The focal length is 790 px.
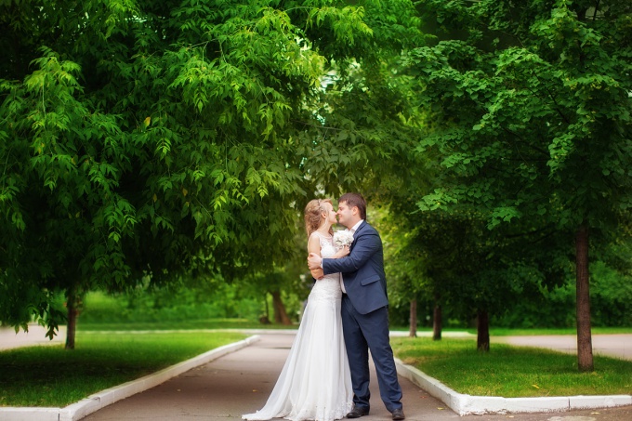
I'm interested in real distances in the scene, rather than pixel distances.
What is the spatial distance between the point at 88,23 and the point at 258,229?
3625 millimetres

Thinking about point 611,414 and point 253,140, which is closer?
point 611,414

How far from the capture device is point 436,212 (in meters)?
15.3

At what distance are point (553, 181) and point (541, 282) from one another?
4.44 metres

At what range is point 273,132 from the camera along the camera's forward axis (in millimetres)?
10391

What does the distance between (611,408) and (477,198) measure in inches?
144

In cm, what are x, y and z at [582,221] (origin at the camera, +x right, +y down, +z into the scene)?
(370, 15, 1098)

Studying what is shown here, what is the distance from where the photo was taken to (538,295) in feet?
53.6

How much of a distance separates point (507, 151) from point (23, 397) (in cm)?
725

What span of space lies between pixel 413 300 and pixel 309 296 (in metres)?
14.0

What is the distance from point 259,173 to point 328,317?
2164 mm

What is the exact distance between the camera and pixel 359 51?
12453 millimetres

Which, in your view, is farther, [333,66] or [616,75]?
[333,66]

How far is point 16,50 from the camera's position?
1179 cm

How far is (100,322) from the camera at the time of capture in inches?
1571

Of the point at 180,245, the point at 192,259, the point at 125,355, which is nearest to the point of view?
the point at 180,245

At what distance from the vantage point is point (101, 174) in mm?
9359

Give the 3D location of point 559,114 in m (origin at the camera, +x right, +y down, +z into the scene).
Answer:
(3.31, -1.30, 10.73)

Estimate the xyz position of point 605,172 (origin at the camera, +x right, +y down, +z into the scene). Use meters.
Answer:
(3.63, -0.48, 9.91)

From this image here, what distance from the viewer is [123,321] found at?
40938 millimetres

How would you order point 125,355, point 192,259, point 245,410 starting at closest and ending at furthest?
1. point 245,410
2. point 192,259
3. point 125,355

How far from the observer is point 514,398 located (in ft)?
29.2

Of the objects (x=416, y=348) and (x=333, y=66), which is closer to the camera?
(x=333, y=66)
